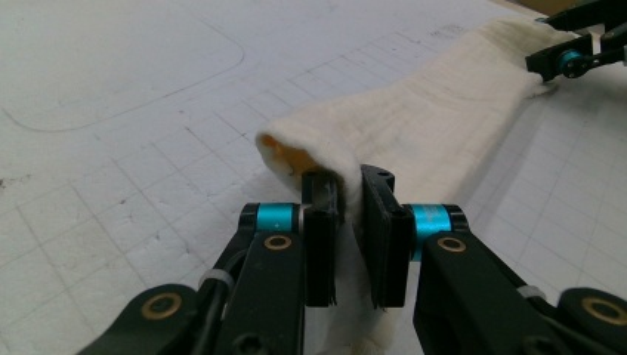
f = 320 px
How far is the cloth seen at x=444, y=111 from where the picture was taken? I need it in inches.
8.3
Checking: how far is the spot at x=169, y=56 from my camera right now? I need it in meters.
0.220
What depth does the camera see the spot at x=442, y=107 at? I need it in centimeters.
21.3
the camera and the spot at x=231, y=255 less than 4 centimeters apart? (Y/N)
N
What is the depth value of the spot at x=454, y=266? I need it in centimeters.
6.4
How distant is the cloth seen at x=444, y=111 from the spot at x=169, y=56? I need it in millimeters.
190
